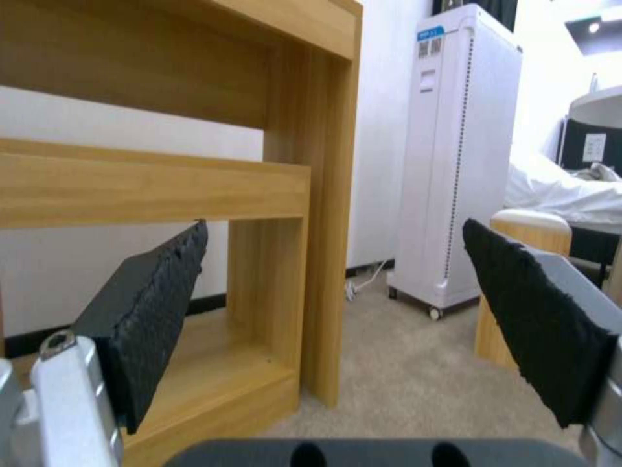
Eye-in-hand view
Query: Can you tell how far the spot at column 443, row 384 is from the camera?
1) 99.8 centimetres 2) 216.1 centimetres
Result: 1
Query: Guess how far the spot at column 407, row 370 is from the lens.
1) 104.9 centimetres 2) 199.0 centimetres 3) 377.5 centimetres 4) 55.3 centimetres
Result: 1
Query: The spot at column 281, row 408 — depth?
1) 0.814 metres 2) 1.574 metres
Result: 1
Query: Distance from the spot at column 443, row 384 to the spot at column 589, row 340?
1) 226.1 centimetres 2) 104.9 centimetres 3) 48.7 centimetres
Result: 2
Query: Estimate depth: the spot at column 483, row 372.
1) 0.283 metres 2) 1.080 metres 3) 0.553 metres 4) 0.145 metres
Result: 2
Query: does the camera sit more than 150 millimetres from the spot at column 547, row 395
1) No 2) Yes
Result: 1
